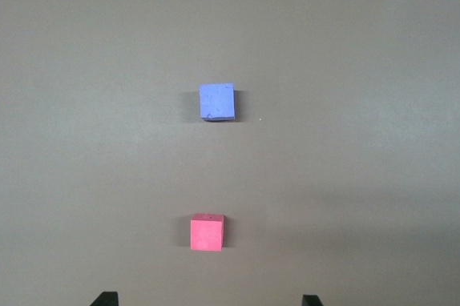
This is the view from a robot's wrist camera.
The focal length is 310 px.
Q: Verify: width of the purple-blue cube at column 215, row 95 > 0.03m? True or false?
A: True.
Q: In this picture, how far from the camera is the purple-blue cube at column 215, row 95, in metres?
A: 0.557m.
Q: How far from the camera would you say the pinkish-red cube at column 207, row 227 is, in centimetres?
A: 59.0cm.
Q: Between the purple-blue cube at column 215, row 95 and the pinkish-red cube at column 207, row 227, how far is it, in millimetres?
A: 242mm.
